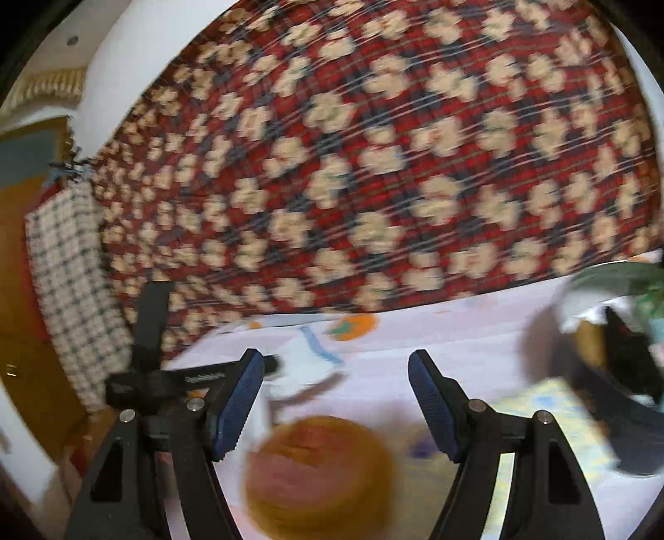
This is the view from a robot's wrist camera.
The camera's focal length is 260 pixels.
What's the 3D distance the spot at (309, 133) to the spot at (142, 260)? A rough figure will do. The distance separating the spot at (309, 133) and the spot at (142, 260) is roughly 0.72m.
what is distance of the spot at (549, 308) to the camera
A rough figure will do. Measured from the camera, the spot at (549, 308) is 0.27m away.
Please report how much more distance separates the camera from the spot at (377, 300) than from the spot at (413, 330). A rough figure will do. Depth-wise, the spot at (377, 300) exceeds the spot at (413, 330) by 0.08m.
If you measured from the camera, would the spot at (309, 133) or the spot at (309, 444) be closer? Depth-wise, of the spot at (309, 133) and the spot at (309, 444), the nearer is the spot at (309, 444).
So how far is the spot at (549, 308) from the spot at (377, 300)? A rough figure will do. The vector from the spot at (549, 308) to the spot at (377, 300) has a length of 0.29m.
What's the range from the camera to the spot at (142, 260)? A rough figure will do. The camera is separated from the spot at (142, 260) by 0.69m.
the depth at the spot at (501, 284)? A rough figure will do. The estimated depth of the spot at (501, 284) from the camera is 0.37m.
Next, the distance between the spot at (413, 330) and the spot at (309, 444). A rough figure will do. Measured point to point, the spot at (413, 330) and the spot at (309, 444) are 0.26m apart.
